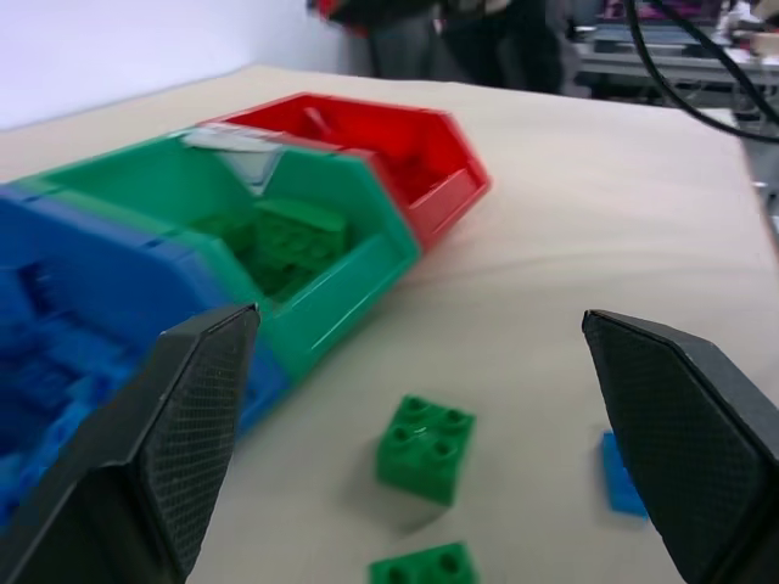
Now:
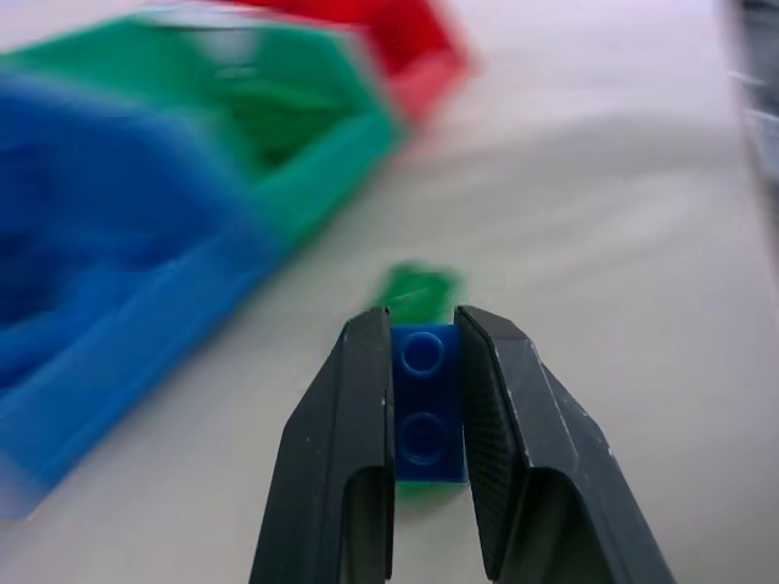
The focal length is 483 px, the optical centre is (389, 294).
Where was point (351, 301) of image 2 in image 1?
[357, 430]
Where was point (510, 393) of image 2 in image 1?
on the gripper
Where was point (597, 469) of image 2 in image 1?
on the gripper
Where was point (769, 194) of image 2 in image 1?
out of view
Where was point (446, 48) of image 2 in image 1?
[468, 170]
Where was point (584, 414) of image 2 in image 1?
on the gripper
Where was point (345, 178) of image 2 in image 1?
[360, 298]
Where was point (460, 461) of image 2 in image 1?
on the gripper
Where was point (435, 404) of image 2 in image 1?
moved
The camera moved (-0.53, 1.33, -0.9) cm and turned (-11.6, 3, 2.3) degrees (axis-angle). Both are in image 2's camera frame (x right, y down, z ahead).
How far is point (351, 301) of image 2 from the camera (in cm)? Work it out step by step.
Same point in image 1: (357, 430)
Lens distortion: small
Without the rotation = (357, 430) rotated by (11.6, -3, -2.3) degrees = (336, 331)
Disparity in y = 331 − 301 = 30 px
Pixels from centre = 331 − 294 = 37 px
Depth = (focal length × move down − pixels from centre × move ahead) ÷ disparity = (483 × 1.33 − 37 × (-0.9)) ÷ 30 = (642.39 − (-33.3)) ÷ 30 = 675.69 ÷ 30 = 22.5 cm
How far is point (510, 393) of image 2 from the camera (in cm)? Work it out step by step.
Same point in image 1: it moves with the camera, so can't triangulate
Depth ≈ 6.5 cm
